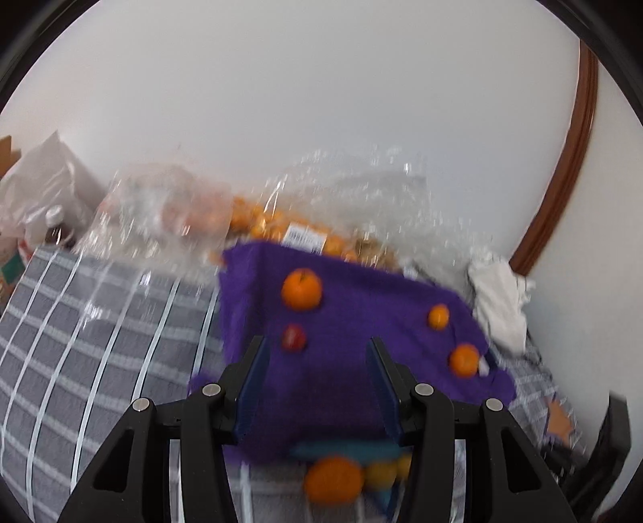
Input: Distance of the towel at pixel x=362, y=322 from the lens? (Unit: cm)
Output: Roughly 28.4 cm from the viewpoint.
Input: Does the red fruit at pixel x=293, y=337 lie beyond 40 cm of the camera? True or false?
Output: false
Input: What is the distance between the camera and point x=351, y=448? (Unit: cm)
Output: Approximately 16.3 cm.
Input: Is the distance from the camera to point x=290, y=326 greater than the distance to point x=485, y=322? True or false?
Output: false
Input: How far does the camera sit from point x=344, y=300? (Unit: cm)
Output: The depth is 30.3 cm.
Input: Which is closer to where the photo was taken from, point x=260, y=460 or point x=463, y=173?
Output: Point x=260, y=460 sits closer.
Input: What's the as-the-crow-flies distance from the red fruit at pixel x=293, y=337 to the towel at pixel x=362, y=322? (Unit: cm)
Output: Estimated: 10.3 cm.
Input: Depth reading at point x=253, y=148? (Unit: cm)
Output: About 35.0 cm.
